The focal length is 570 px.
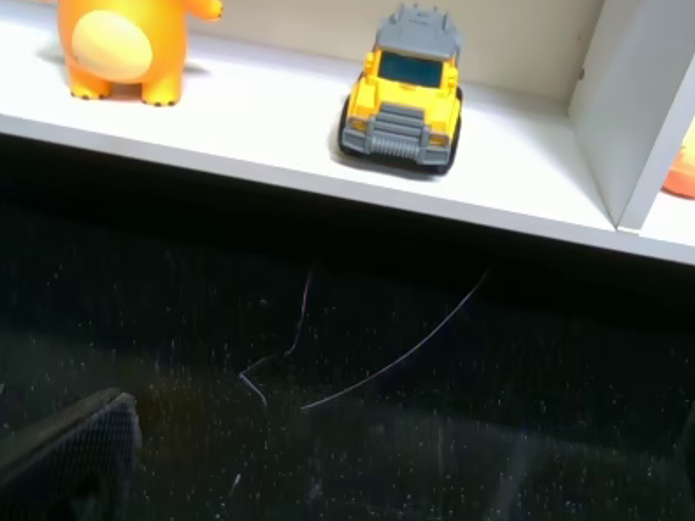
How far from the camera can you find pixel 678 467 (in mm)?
282

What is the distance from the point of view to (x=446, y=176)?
31.3 cm

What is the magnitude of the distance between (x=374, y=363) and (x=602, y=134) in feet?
0.63

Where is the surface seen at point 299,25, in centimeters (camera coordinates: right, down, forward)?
(-3.7, -18.2, 44.2)

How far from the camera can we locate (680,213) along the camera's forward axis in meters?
0.31

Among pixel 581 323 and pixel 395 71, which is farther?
pixel 581 323

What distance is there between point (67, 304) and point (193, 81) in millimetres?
161

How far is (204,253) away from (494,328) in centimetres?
19.5

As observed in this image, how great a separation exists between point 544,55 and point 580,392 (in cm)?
25.2

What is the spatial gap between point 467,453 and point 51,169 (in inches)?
14.46

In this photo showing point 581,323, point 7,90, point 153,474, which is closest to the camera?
point 153,474

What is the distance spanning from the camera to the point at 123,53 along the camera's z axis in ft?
1.01

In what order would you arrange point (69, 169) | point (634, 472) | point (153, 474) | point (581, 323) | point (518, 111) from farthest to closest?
point (69, 169) > point (518, 111) > point (581, 323) > point (634, 472) > point (153, 474)

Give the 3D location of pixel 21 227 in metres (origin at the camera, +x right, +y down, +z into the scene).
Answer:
(-0.213, -0.022, 0.381)

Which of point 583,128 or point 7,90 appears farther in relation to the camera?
point 583,128

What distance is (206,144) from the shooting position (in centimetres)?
30.7

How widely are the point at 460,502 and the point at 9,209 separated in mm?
346

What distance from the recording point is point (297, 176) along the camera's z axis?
298 mm

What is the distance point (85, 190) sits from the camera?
1.394ft

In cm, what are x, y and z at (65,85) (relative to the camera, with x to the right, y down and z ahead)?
(-16.9, -10.6, 34.9)

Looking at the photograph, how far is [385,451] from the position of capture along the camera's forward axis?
0.27 metres

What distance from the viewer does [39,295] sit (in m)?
0.33
